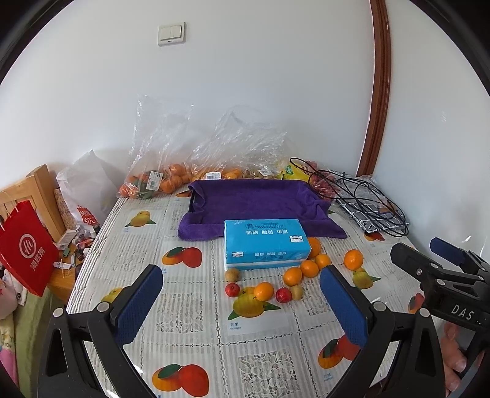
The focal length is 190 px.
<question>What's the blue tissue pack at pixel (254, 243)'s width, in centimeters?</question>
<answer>9.3</answer>
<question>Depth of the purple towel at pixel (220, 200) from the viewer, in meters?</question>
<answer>0.518</answer>
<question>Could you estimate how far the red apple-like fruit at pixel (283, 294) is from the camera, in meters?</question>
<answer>0.280</answer>
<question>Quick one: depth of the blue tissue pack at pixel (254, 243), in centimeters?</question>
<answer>31.8</answer>
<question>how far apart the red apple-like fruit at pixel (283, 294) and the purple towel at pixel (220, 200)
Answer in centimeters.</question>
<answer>31.7</answer>
